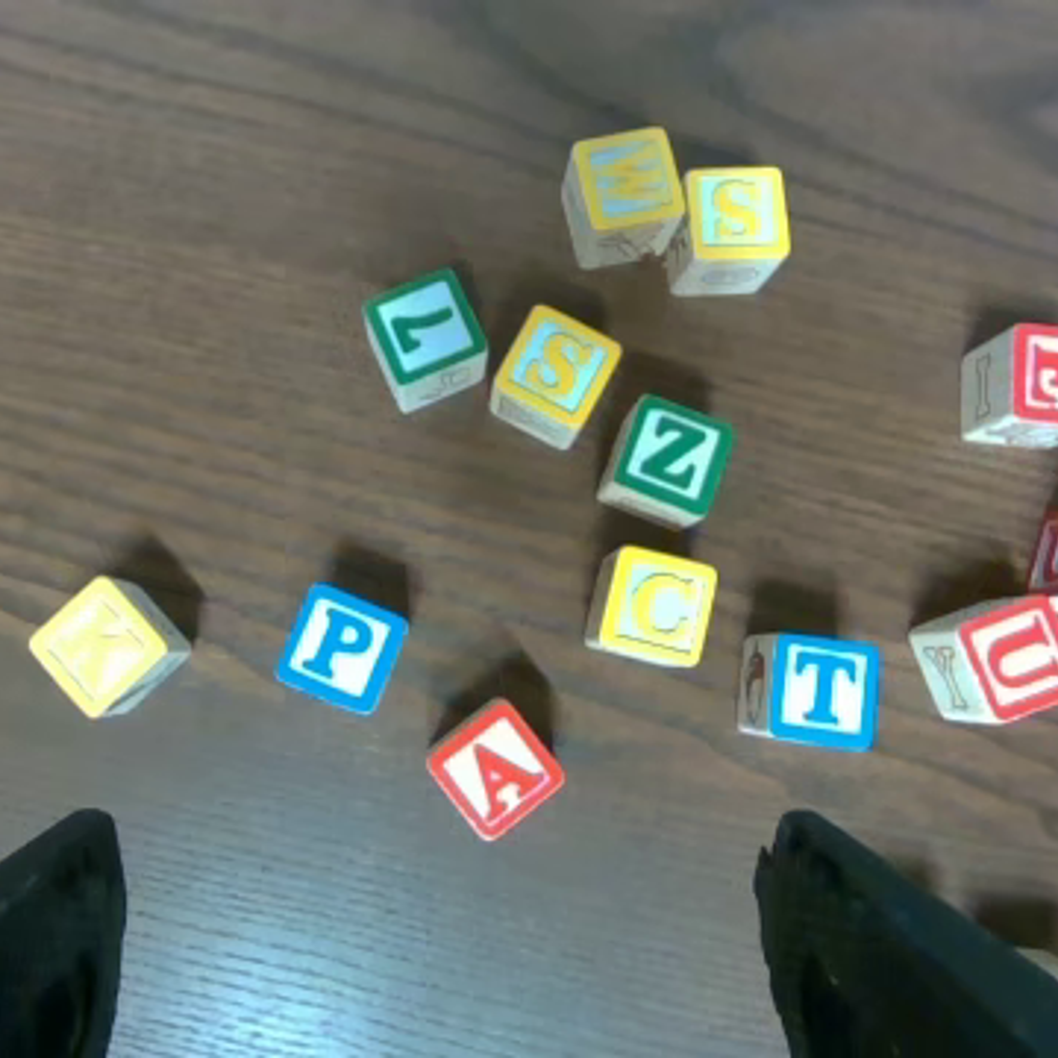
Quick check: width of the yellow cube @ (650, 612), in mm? It's about 33 mm across.
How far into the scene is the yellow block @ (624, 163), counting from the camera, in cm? 29.7 cm or so.
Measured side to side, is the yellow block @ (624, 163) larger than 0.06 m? no
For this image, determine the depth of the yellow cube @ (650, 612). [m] Estimated at 0.277 m.
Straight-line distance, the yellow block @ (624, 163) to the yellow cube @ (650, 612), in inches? Looks like 5.5 in.
